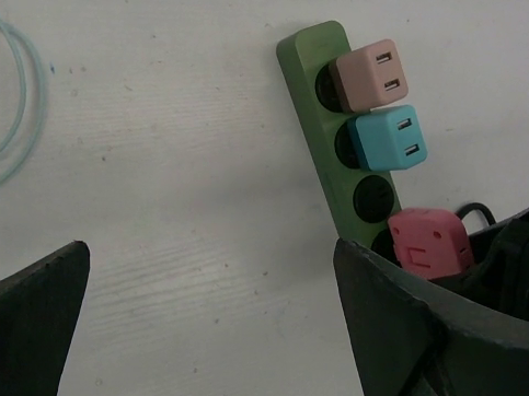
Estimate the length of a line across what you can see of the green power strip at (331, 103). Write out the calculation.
True size ≈ 16.9 cm
Edges: (306, 28), (378, 243)
Apparent size = √((378 − 306)² + (243 − 28)²) = 227 px
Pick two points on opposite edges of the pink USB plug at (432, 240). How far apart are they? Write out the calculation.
True size ≈ 5.4 cm
Edges: (394, 250), (466, 232)
Apparent size = √((466 − 394)² + (250 − 232)²) = 74 px
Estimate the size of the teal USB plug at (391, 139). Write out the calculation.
True size ≈ 4.5 cm
Edges: (355, 150), (421, 131)
Apparent size = √((421 − 355)² + (150 − 131)²) = 69 px
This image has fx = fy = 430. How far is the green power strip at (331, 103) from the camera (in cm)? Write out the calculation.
Distance = focal length × true size ÷ apparent size = 430 × 16.9 ÷ 227 = 32.0 cm
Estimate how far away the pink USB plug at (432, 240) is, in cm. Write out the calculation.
Distance = focal length × true size ÷ apparent size = 430 × 5.4 ÷ 74 = 31.4 cm
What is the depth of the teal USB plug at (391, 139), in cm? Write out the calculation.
Distance = focal length × true size ÷ apparent size = 430 × 4.5 ÷ 69 = 28.0 cm
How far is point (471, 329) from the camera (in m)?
0.072
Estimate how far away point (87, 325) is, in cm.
26.9
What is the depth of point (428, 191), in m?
0.390
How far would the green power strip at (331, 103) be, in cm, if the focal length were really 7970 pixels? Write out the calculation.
Distance = focal length × true size ÷ apparent size = 7970 × 16.9 ÷ 227 = 593.4 cm
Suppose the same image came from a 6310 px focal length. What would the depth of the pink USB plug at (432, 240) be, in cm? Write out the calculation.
Distance = focal length × true size ÷ apparent size = 6310 × 5.4 ÷ 74 = 460.5 cm
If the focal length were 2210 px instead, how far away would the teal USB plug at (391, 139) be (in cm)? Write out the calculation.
Distance = focal length × true size ÷ apparent size = 2210 × 4.5 ÷ 69 = 144.1 cm
